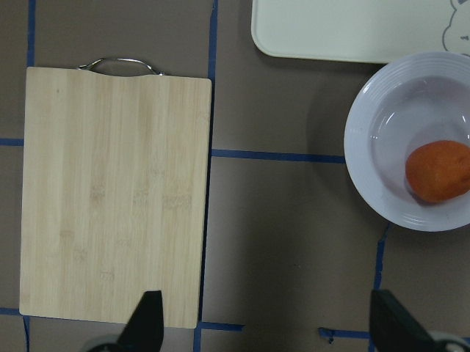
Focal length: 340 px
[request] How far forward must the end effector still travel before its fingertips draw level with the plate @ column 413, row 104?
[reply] 297 mm
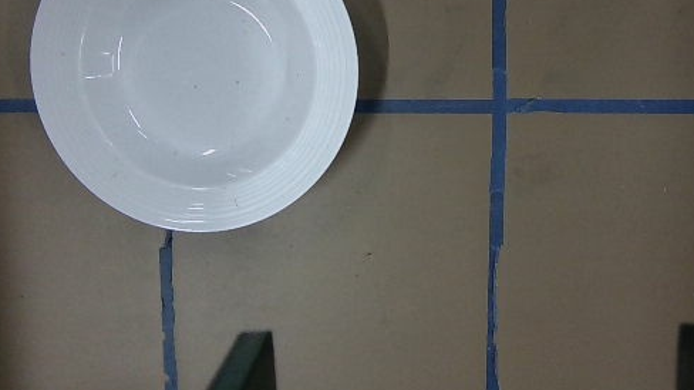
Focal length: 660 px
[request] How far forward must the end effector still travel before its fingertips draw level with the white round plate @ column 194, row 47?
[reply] 316 mm
